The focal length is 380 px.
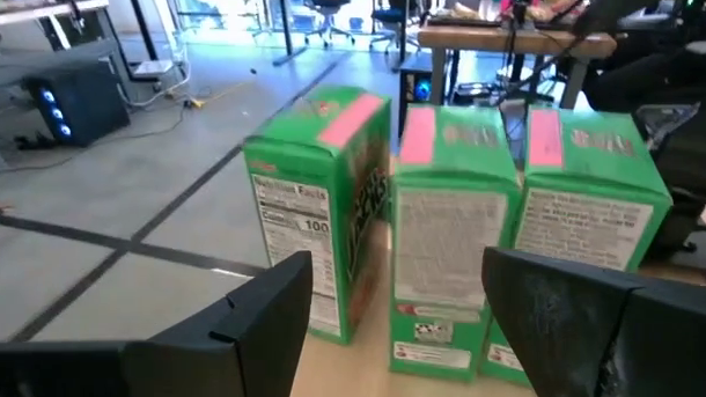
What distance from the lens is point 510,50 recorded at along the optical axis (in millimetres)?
1513

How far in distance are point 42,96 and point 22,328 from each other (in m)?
1.781

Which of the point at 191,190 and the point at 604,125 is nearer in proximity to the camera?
the point at 604,125

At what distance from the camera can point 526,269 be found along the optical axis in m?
0.081

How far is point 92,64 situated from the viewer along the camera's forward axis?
104.89 inches

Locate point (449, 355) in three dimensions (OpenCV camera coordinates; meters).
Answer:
(0.046, 0.075, 0.177)

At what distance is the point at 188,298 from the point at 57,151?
1962 mm

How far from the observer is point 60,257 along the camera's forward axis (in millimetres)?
1745

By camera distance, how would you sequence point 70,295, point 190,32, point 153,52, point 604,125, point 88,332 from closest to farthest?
point 604,125 → point 88,332 → point 70,295 → point 153,52 → point 190,32

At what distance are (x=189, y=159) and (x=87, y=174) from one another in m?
0.613

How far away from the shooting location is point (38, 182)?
231.7cm

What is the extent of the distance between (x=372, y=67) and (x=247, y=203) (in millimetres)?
2528

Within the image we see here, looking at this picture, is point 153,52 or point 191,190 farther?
point 153,52

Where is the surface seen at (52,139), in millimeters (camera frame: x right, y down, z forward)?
(-2145, -421, 2698)

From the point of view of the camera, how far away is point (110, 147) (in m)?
2.684

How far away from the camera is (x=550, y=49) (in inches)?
56.64

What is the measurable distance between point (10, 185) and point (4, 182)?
9.1cm

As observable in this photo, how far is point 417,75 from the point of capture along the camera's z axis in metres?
2.404

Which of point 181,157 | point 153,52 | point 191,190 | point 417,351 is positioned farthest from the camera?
point 153,52

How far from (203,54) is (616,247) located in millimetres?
5210

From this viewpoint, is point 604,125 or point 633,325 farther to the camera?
point 604,125

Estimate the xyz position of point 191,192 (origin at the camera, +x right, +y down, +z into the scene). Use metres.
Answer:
(-0.927, -0.032, 2.168)

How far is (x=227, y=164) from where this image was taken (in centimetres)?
243.1
